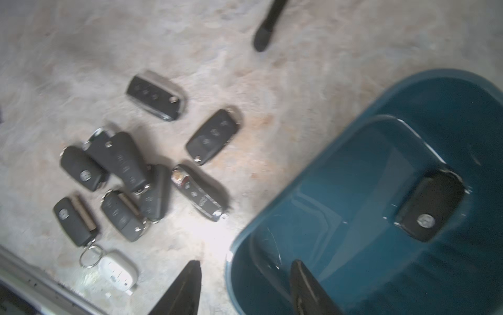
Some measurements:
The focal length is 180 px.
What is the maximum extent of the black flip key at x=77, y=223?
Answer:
6.8 cm
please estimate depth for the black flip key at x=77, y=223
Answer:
24.2 cm
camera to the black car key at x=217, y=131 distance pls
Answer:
20.2 cm
